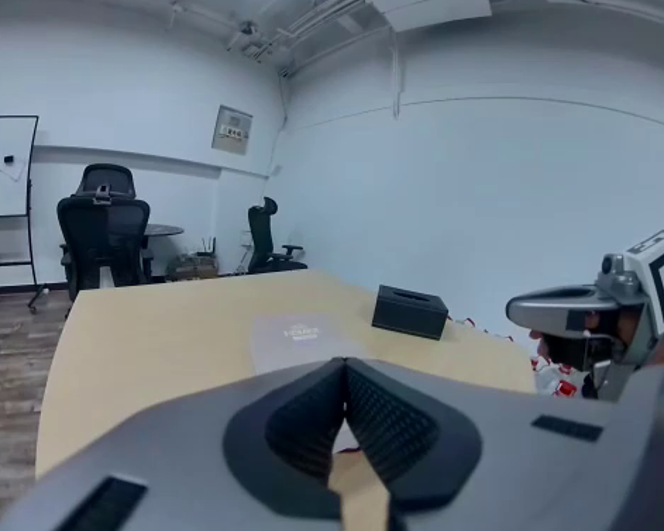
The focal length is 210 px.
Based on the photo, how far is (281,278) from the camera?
896 mm

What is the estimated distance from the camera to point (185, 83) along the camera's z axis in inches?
62.45

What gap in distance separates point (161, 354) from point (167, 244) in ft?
7.859

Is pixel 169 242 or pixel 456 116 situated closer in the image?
pixel 456 116

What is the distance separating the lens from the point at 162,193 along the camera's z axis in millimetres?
1921

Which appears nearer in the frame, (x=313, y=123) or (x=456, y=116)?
(x=456, y=116)

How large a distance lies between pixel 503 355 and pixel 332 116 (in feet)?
8.083

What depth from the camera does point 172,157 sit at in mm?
1814

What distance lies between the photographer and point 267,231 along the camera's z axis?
2131mm

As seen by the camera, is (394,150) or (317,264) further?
(317,264)

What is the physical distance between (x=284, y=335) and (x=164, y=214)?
252.4 centimetres

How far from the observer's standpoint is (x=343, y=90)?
1863 millimetres

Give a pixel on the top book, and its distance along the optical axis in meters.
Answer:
(300, 335), 0.361 meters

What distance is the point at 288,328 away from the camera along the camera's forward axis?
374 millimetres

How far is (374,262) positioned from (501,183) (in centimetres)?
114.1

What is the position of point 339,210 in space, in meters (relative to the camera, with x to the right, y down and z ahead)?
(0.067, -0.538, 2.027)

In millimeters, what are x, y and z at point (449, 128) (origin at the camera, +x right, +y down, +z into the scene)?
(859, -1006, 1264)

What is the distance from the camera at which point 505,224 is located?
1.106m
